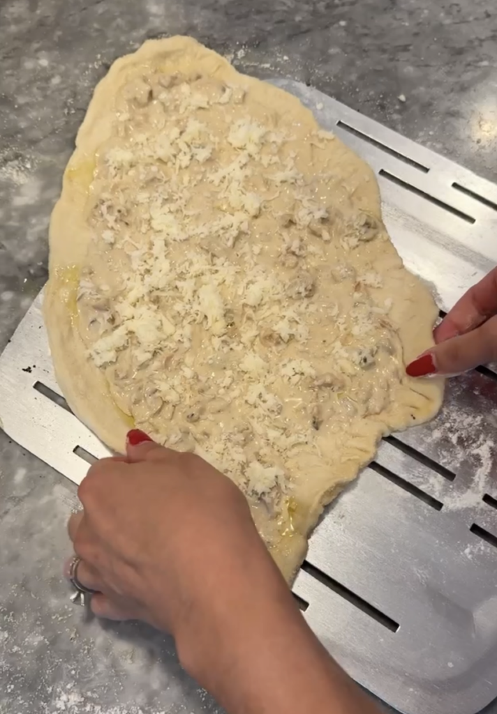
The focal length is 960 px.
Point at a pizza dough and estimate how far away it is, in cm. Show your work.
Position in the image: (233, 286)
Edge pixels: (121, 58), (331, 496)
Apparent size = √((331 − 121)² + (496 − 58)²) = 486 px
Physical size ≈ 28.9 cm
Depth = focal length × physical size / apparent size = 960 × 28.9 / 486 = 57.1 cm
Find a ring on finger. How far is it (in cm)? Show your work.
Position in the image: (76, 579)
Edge pixels: (70, 560), (85, 594)
Apparent size = √((85 − 70)² + (594 − 560)²) = 37 px
Physical size ≈ 2.1 cm
Depth = focal length × physical size / apparent size = 960 × 2.1 / 37 = 54.5 cm
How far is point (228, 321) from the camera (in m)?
0.565
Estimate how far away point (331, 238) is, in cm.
58.6
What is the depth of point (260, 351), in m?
0.564
